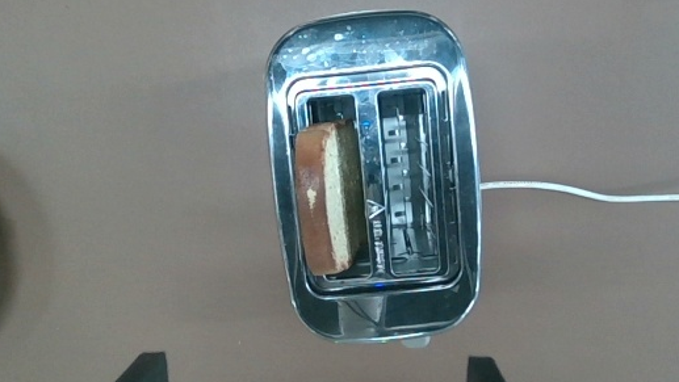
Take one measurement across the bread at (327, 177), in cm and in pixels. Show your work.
Physical span ≈ 10.5 cm
Edges: (322, 122), (337, 272)
Apparent span = sqrt((337 - 322)^2 + (272 - 122)^2) = 151 px
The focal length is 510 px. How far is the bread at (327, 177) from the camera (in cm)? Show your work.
Distance = focal length * physical span / apparent span = 510 * 10.5 / 151 = 35.5 cm
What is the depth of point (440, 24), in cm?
36.4
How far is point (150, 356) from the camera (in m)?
0.149
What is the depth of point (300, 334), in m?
0.590
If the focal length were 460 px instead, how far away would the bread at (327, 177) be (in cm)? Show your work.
Distance = focal length * physical span / apparent span = 460 * 10.5 / 151 = 32.0 cm
